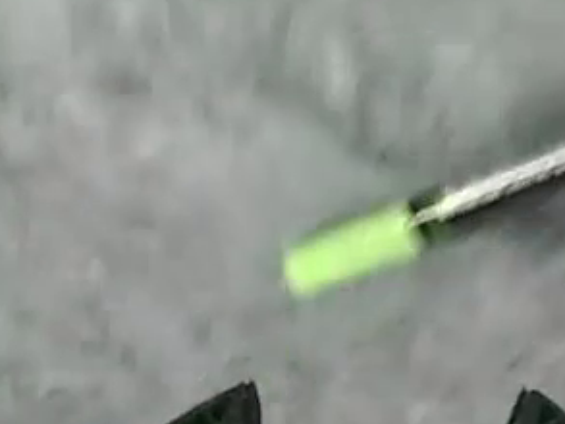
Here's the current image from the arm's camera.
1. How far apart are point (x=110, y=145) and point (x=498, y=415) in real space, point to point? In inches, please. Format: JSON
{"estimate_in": 3.8}
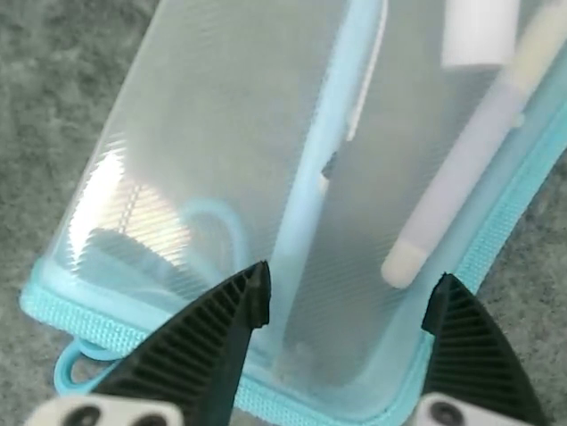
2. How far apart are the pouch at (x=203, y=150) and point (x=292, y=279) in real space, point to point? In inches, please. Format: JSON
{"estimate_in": 2.2}
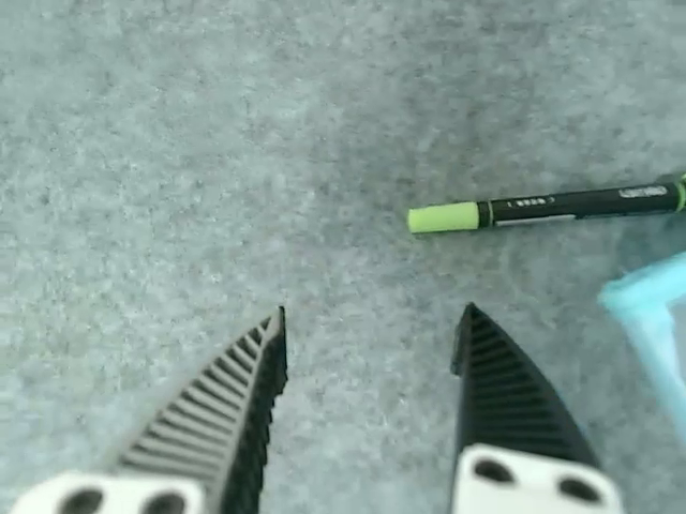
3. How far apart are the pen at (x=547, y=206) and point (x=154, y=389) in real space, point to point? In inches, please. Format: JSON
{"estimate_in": 6.6}
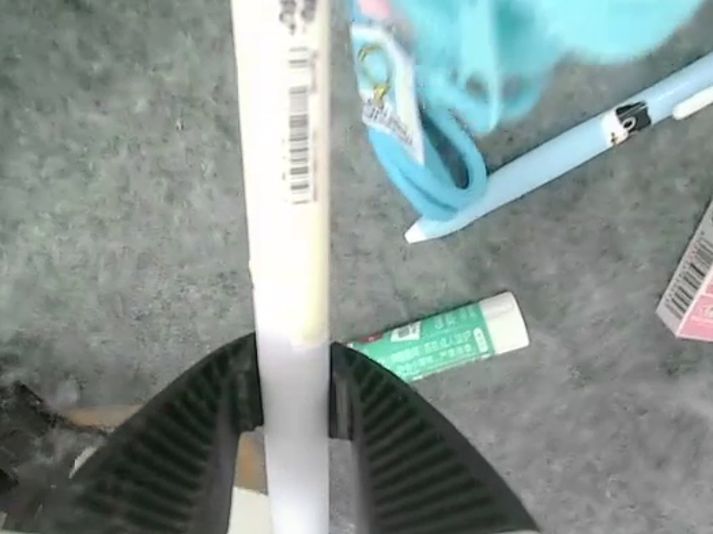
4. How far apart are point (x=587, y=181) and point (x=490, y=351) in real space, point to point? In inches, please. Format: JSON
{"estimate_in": 2.5}
